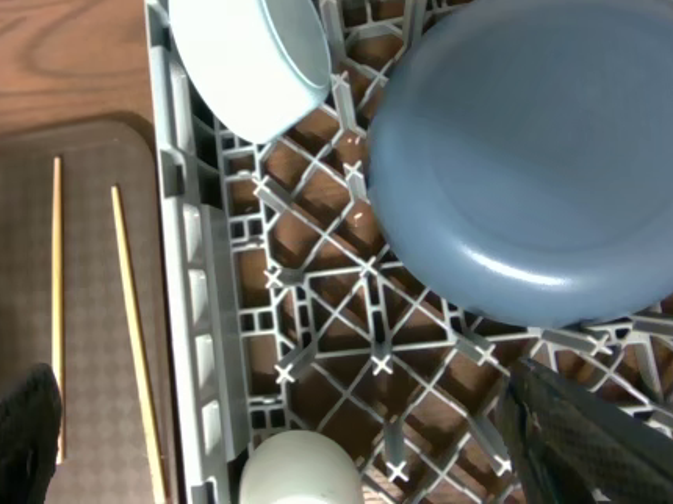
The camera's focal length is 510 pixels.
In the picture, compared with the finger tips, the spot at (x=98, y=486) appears lower.
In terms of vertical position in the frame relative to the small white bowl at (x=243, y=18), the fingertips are further down.
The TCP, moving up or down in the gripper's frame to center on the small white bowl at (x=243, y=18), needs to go 0.057 m up.
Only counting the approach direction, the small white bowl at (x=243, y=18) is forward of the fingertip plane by 0.210 m.
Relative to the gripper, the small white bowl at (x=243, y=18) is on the left.
